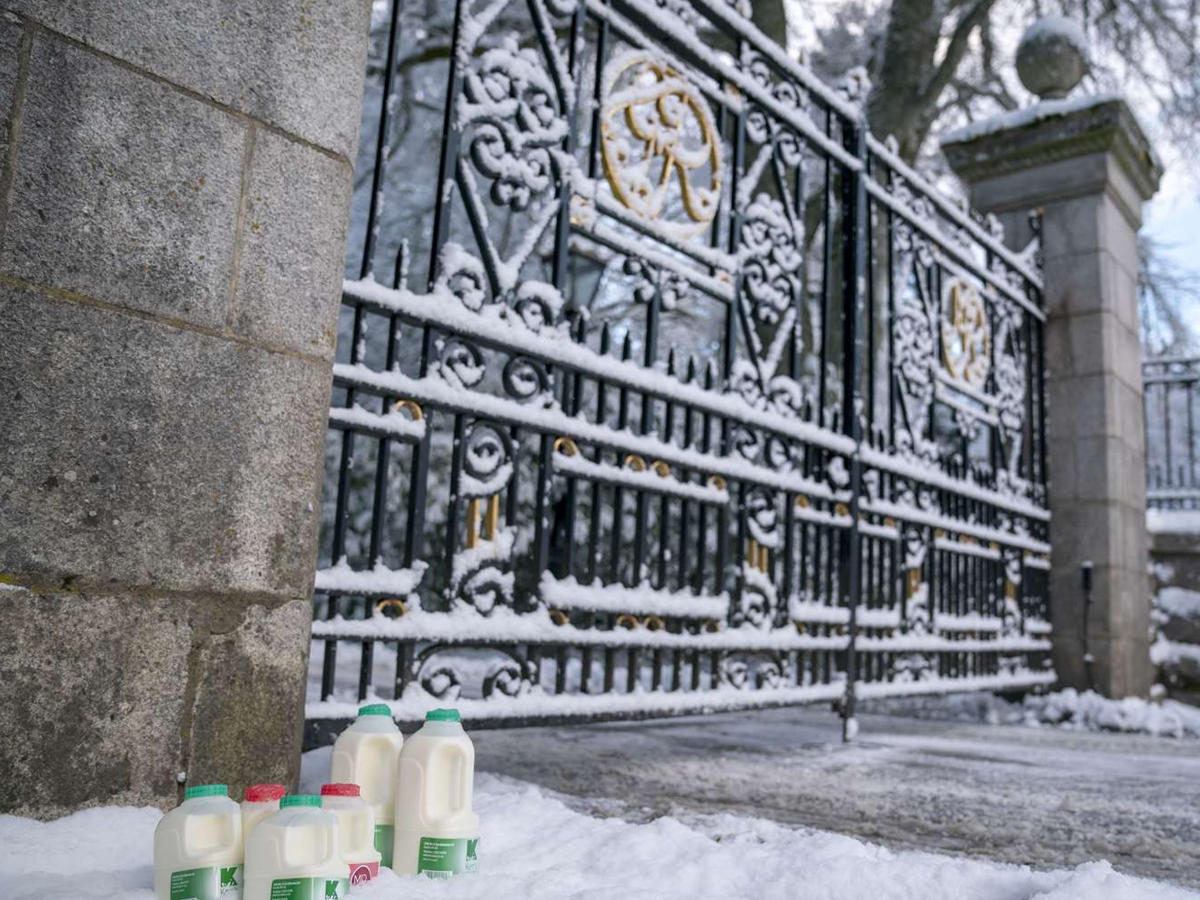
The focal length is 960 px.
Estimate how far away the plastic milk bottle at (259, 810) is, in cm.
145.3
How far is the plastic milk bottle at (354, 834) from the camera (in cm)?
149.4
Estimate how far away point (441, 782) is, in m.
1.62
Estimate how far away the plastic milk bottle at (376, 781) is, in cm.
165.7
